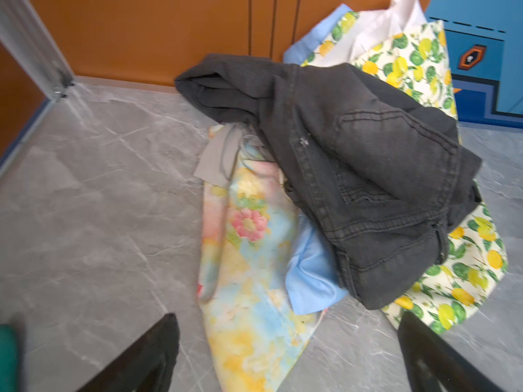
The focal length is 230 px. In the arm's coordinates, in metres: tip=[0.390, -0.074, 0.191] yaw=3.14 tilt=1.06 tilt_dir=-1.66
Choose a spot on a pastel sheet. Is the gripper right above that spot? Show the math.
Pastel sheet: at (248, 313)
Where the gripper would land: (264, 344)
Gap right in the picture ≈ -0.019 m
Gap up in the picture ≈ 0.024 m
Picture right, in the arm's axes = (cos(yaw), sin(yaw)) = (cos(3.14), sin(3.14)) = (-1.000, 0.002)
Picture up, in the arm's axes = (-sin(yaw), cos(yaw)) = (-0.002, -1.000)
Move = gap right × picture right + gap up × picture up = -0.019 × (-1.000, 0.002) + 0.024 × (-0.002, -1.000) = (0.019, -0.024) m
New position = tip + move = (0.390, -0.074) + (0.019, -0.024) = (0.409, -0.098) m
Length of the move = √(0.019² + (-0.024)²) = 0.031 m
Lined up (within 0.02 m)? 0.031 ≥ 0.02, so no
